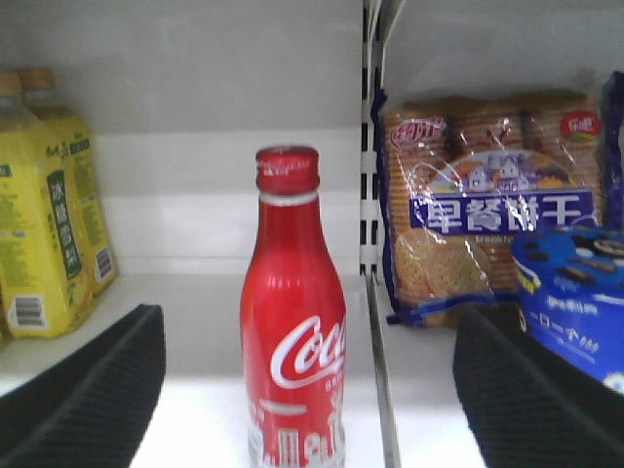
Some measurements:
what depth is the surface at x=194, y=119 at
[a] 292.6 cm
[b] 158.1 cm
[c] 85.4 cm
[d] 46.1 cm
d
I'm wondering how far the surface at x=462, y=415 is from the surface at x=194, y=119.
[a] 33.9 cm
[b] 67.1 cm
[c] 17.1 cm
a
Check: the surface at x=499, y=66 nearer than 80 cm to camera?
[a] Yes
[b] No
a
